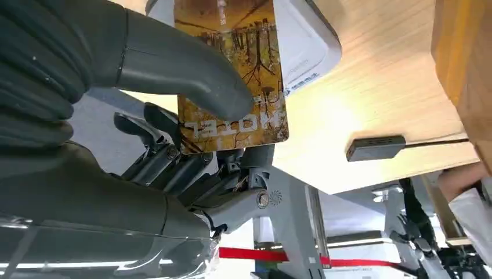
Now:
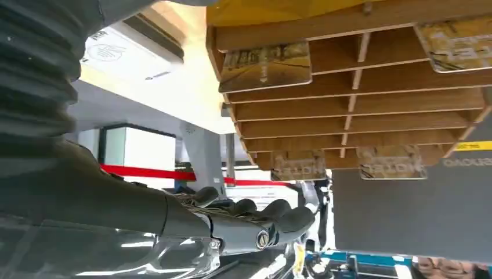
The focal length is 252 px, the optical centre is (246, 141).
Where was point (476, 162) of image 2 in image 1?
out of view
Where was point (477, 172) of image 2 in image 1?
out of view
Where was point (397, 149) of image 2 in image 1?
out of view
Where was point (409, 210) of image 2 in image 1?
out of view
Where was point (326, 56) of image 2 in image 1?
out of view
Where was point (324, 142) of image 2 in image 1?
out of view
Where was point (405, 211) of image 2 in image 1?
out of view
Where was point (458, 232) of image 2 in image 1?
out of view
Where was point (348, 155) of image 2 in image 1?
out of view
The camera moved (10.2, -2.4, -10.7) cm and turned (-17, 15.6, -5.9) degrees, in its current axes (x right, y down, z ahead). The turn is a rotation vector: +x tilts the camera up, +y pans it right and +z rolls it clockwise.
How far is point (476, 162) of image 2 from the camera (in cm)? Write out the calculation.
Match in image 1: out of view, so can't triangulate
Depth ~ 31.7 cm
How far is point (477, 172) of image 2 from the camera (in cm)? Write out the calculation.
Match in image 1: out of view, so can't triangulate
Depth ~ 31.3 cm
